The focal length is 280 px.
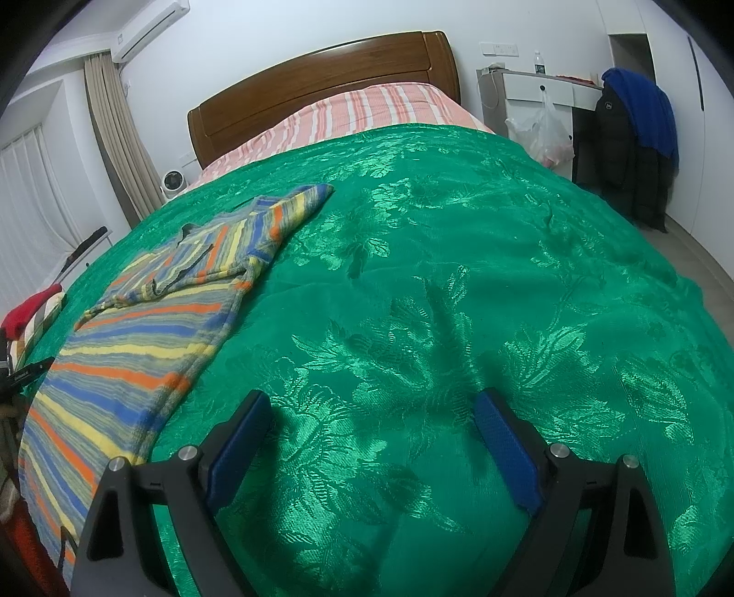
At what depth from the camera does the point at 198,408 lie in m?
0.12

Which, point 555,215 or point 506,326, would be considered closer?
point 506,326

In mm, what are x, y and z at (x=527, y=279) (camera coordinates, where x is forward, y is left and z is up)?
(129, -82, 19)

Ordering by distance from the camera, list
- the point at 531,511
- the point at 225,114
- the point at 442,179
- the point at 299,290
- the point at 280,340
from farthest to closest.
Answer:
the point at 225,114 > the point at 442,179 > the point at 299,290 > the point at 280,340 > the point at 531,511

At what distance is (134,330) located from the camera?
0.18 m

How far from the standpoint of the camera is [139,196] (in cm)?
158.4

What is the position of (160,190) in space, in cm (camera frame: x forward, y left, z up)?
(172.0, 175.9, 105.3)

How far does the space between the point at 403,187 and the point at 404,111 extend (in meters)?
1.07

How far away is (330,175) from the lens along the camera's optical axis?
0.37 m

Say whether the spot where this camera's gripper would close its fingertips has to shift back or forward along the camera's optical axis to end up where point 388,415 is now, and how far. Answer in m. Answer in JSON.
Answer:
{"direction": "back", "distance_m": 0.026}

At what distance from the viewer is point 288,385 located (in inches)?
4.84

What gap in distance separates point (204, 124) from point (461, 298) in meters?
2.12

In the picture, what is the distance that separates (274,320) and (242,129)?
182.5cm

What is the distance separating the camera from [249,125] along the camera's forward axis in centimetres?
133.4

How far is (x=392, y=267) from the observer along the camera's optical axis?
6.47 inches

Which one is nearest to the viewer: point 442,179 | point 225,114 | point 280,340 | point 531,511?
point 531,511

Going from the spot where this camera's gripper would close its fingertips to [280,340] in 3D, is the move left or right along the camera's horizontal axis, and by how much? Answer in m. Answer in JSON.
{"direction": "left", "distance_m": 0.049}

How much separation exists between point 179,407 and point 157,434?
0.068 ft

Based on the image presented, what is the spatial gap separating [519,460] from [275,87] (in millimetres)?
1897

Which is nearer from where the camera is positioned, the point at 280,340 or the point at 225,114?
the point at 280,340

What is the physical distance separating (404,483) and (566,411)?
0.07 m

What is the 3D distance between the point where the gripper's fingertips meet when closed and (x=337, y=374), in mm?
20

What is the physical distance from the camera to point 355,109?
1053mm

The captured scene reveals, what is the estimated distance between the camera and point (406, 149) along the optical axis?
0.35 m

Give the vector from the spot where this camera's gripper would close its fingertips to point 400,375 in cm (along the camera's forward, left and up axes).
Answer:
(-1.6, -1.2, 1.2)

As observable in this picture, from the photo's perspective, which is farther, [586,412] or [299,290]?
[299,290]

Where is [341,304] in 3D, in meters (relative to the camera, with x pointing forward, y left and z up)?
(0.154, 0.016, 0.006)
